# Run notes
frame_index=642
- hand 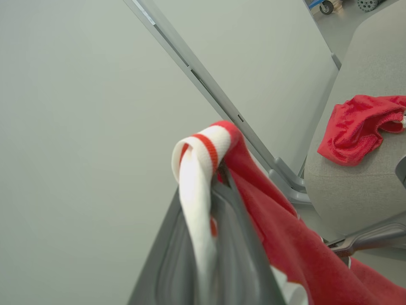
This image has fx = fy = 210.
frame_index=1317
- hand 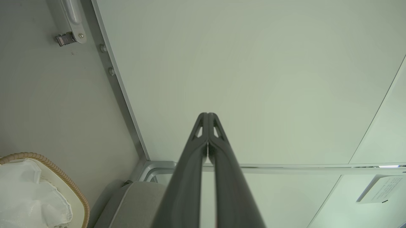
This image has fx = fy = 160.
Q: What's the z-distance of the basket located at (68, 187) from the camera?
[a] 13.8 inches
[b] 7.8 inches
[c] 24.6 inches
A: a
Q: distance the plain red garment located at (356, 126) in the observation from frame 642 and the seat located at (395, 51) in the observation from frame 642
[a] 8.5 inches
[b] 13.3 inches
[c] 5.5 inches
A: b
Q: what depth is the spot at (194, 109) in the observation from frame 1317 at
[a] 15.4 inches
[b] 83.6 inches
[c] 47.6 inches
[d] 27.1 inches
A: d
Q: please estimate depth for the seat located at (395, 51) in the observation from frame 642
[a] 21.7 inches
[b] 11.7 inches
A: a
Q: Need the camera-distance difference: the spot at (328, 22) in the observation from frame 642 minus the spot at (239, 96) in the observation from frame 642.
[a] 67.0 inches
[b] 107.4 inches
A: a
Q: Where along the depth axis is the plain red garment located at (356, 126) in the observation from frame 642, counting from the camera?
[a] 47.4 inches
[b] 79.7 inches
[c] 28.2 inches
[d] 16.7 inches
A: d
